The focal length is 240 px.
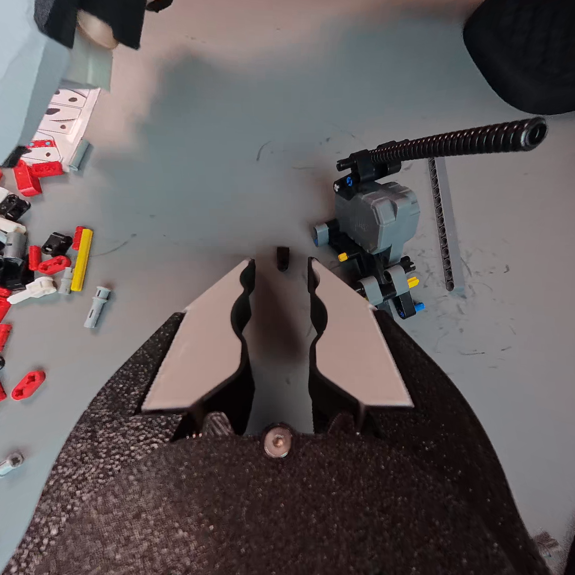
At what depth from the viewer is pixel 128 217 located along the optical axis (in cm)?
16.0

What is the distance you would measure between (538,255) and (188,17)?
0.339 m

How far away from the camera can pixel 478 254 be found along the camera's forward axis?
0.574ft

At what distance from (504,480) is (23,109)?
20.4cm

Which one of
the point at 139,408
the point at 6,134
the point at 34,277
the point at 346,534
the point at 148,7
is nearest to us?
the point at 346,534

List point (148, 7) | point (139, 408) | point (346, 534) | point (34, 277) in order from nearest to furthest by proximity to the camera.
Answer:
point (346, 534) < point (139, 408) < point (34, 277) < point (148, 7)

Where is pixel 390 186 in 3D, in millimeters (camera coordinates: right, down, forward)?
(54, -52, 125)

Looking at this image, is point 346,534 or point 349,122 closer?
point 346,534

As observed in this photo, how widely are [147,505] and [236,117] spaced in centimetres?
22.1

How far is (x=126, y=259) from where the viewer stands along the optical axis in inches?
6.02

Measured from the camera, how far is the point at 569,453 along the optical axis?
14.7cm

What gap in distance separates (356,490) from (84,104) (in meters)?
0.269

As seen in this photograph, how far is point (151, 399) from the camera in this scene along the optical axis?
64 millimetres

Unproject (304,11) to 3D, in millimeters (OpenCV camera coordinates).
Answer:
(15, -248, 217)

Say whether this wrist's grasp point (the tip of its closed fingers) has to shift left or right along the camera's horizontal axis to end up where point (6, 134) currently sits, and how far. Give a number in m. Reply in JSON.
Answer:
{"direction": "left", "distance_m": 0.126}

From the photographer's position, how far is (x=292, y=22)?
21.3 centimetres

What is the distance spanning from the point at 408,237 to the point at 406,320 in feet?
0.197

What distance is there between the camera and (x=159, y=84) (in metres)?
0.186

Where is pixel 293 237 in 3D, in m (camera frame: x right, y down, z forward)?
(0.004, -0.034, 0.167)

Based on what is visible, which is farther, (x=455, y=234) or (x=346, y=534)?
(x=455, y=234)

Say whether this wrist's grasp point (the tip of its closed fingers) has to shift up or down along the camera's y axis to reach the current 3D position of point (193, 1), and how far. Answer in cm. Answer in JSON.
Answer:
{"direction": "up", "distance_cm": 23.2}

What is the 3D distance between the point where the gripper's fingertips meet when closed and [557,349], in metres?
0.191

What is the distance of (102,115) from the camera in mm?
175

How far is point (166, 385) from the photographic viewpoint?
67 mm

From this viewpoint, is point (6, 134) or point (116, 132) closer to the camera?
point (6, 134)

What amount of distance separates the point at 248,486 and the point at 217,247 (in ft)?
0.451

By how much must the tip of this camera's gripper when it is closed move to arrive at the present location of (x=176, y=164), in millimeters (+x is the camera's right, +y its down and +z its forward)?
(-79, -73, 19)
